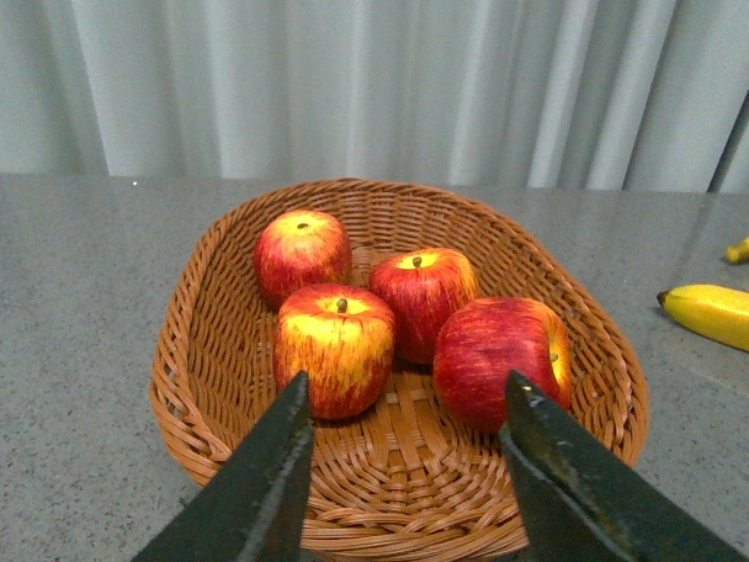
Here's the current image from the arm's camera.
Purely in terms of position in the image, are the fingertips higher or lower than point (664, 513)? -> higher
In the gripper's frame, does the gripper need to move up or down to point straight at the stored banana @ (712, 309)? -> down
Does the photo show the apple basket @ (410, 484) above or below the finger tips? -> below
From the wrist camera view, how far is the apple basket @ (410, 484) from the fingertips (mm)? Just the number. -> 162
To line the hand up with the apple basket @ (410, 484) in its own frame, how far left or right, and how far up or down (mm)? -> right: 19; down: 140
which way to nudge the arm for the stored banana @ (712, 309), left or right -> right
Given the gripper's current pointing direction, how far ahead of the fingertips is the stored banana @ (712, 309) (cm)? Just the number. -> 22.6
